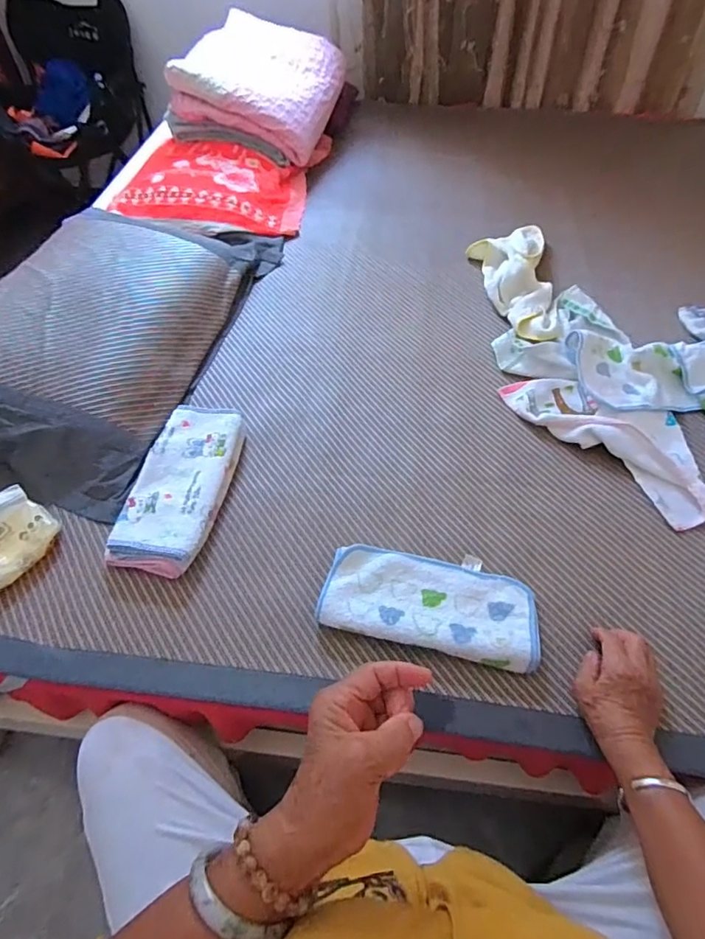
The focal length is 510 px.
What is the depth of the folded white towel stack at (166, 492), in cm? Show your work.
Opposite edges: (218, 410), (142, 570)
Actual span ≈ 24.9 cm
Span in the image = √((218 − 142)² + (570 − 410)²) = 177 px
Depth = focal length × actual span / span in the image = 510 × 24.9 / 177 = 71.7 cm
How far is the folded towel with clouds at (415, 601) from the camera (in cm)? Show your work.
Opposite edges: (325, 579), (539, 632)
Actual span ≈ 26.6 cm
Span in the image = √((539 − 325)² + (632 − 579)²) = 220 px
Depth = focal length × actual span / span in the image = 510 × 26.6 / 220 = 61.7 cm
